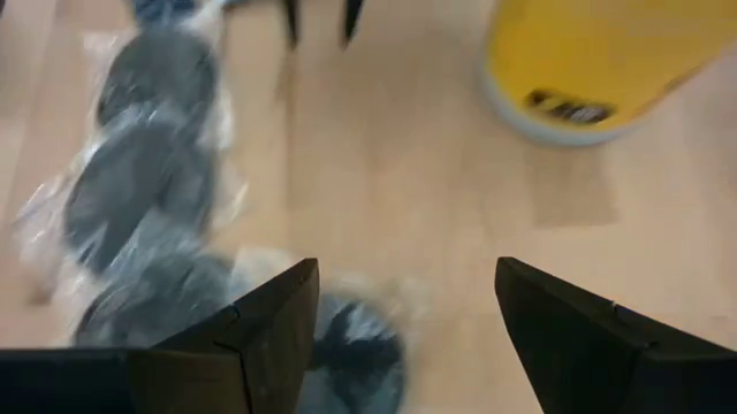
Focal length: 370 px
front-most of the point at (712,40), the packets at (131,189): the point at (712,40)
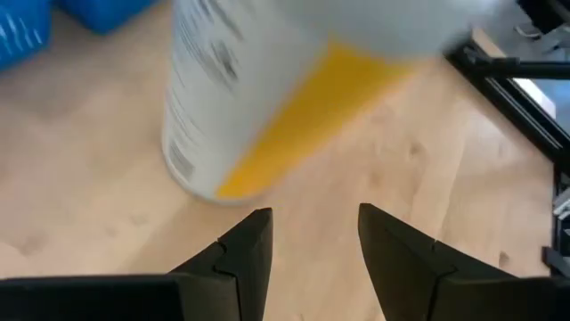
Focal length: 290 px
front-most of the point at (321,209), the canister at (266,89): the canister at (266,89)
